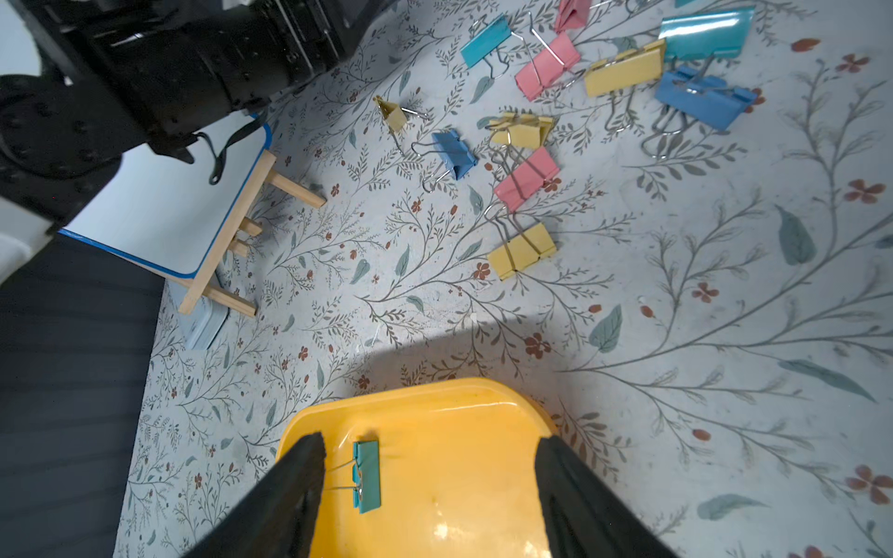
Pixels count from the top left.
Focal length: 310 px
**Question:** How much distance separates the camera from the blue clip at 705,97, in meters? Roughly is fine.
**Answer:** 0.21 meters

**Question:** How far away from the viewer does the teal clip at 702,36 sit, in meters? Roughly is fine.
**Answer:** 0.22 meters

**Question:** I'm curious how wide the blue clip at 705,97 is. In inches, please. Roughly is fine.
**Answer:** 1 inch

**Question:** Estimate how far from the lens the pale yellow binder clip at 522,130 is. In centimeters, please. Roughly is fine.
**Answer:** 27 centimeters

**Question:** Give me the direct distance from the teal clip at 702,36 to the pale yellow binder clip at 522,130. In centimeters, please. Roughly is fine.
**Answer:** 13 centimeters

